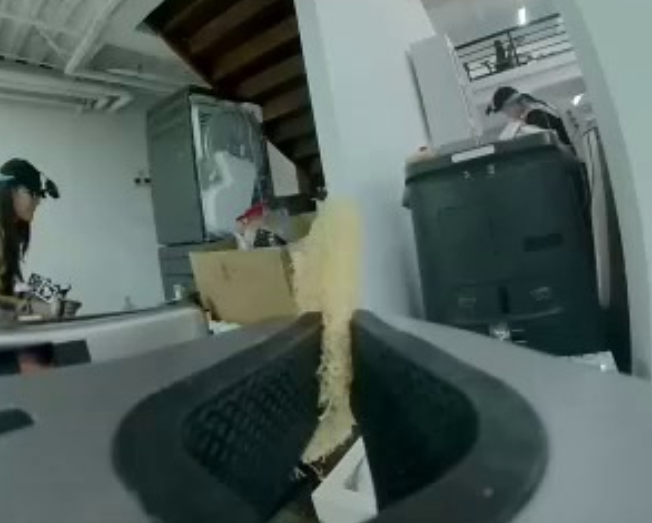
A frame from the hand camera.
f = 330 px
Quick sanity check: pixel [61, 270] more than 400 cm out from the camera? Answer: no
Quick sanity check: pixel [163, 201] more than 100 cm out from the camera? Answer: yes
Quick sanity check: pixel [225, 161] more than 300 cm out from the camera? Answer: no
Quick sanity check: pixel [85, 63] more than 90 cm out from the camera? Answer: yes
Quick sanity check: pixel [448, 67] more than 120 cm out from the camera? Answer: yes
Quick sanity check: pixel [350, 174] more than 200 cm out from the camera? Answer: no
